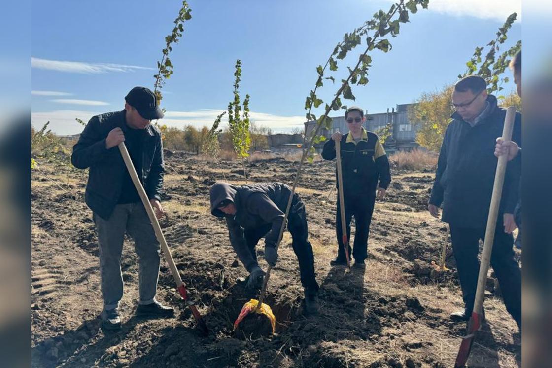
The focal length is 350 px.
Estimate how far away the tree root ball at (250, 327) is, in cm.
294.3
